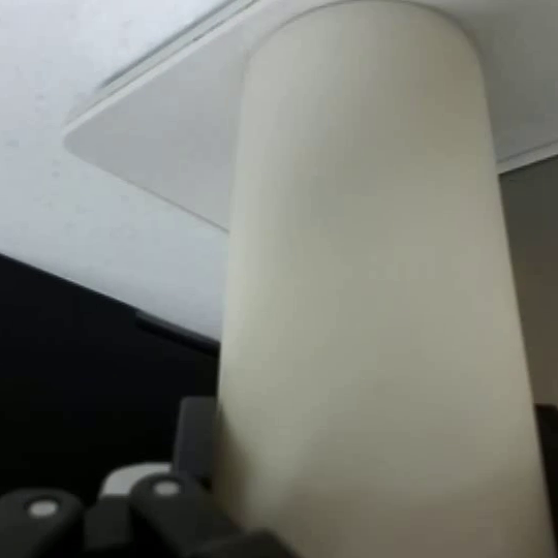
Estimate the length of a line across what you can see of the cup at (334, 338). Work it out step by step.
True size ≈ 6.3 cm
Endpoints: (220, 364), (515, 298)
Size in the image = √((515 − 220)² + (364 − 298)²) = 302 px
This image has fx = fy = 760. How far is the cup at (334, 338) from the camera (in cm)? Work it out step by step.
Depth = focal length × true size / size in the image = 760 × 6.3 / 302 = 15.9 cm
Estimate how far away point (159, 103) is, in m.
0.214
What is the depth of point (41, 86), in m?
0.244
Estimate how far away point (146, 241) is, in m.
0.349
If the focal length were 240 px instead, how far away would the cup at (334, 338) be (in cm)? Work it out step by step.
Depth = focal length × true size / size in the image = 240 × 6.3 / 302 = 5.0 cm
